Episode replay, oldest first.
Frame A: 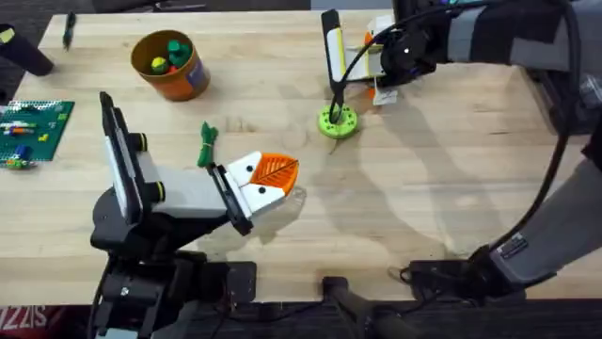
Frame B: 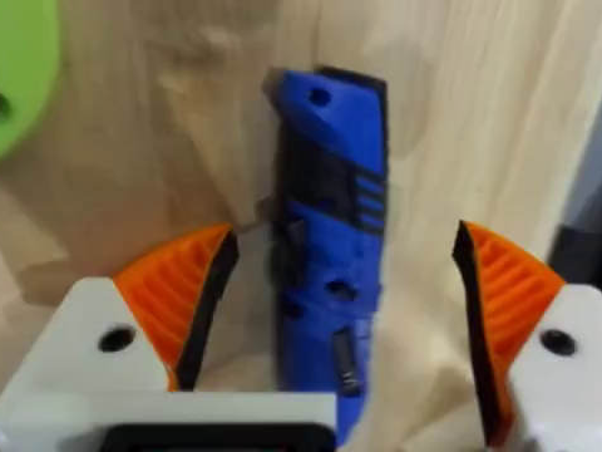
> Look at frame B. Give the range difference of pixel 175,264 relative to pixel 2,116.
about 0.040 m
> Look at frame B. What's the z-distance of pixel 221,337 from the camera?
about 0.226 m
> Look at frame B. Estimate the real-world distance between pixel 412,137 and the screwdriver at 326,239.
about 0.088 m
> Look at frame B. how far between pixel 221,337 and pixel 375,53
about 0.151 m
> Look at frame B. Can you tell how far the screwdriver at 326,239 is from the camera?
about 0.185 m
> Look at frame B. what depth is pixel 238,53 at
about 0.170 m
